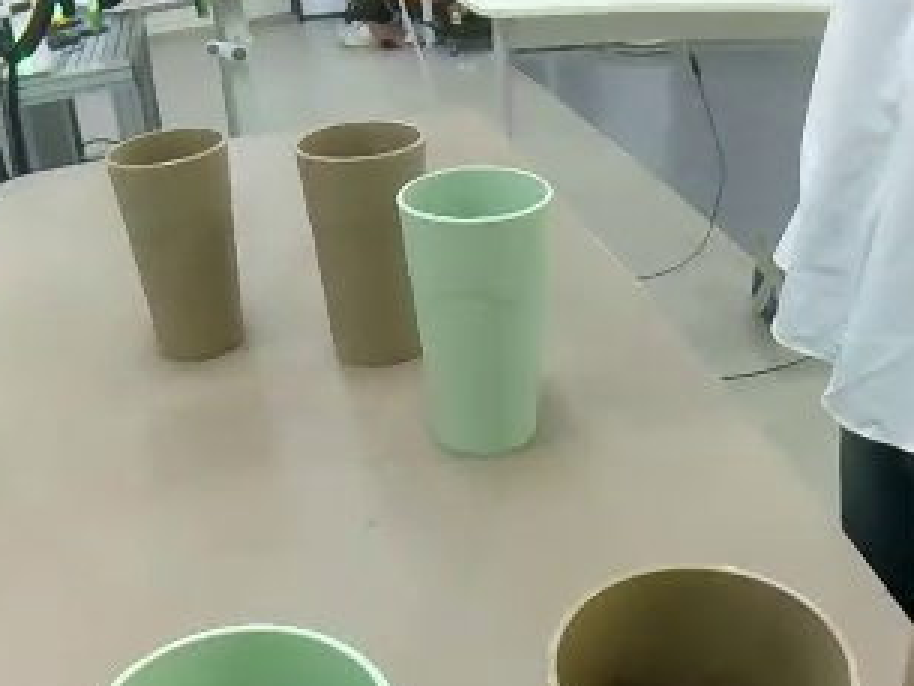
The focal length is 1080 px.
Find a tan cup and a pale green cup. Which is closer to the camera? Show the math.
Tan cup: at (175, 169), depth ≈ 70.1 cm
Pale green cup: at (501, 375), depth ≈ 62.1 cm
Compare the depths: 62.1 < 70.1
Closer to the camera: pale green cup
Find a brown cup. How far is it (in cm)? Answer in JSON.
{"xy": [699, 684], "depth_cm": 33.5}
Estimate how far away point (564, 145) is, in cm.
387.2
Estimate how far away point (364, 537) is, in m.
0.60
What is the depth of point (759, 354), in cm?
247.7
